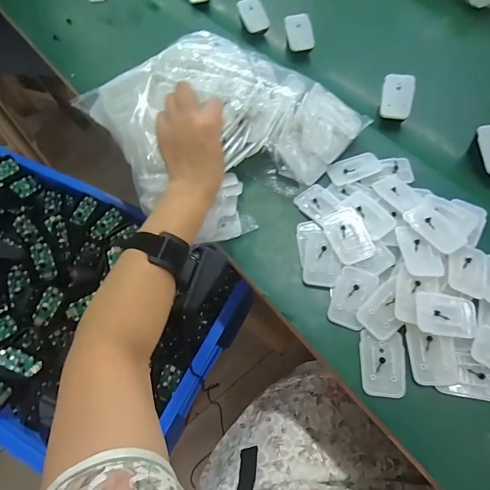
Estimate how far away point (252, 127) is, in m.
0.449
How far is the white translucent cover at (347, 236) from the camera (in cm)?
42.7
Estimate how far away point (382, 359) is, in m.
0.368
